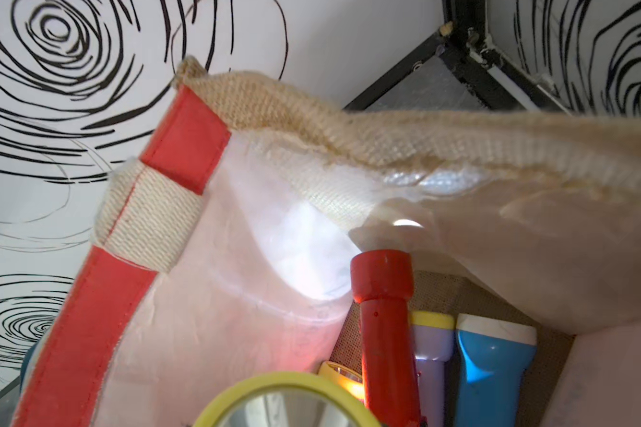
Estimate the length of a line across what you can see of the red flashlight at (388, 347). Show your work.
Real size ≈ 3.2 cm
Edge pixels: (362, 350), (411, 345)
Size in the image = √((411 - 362)² + (350 - 345)²) = 49 px
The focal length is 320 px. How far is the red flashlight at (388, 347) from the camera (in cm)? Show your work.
Depth = focal length · real size / size in the image = 320 · 3.2 / 49 = 20.9 cm
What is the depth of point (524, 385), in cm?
21.7
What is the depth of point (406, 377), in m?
0.211
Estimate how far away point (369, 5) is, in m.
0.318
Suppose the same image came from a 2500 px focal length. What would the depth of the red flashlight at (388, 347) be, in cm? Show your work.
Depth = focal length · real size / size in the image = 2500 · 3.2 / 49 = 163.3 cm
